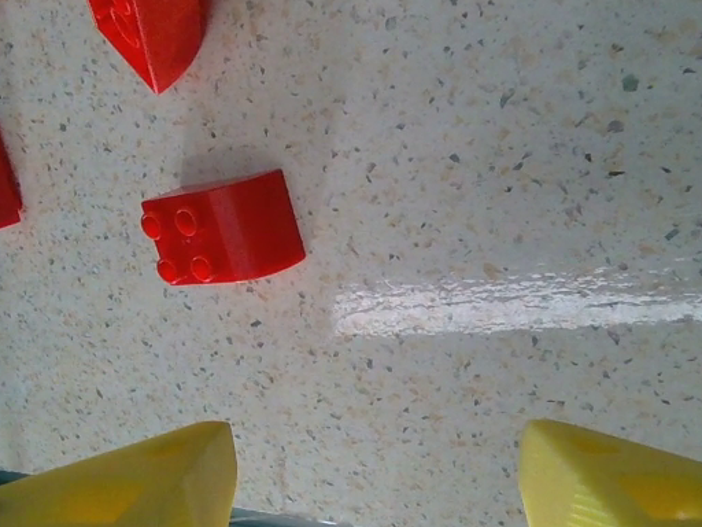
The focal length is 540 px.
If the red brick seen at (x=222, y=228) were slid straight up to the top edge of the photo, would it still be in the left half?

Yes.

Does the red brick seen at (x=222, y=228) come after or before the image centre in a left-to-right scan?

Before.

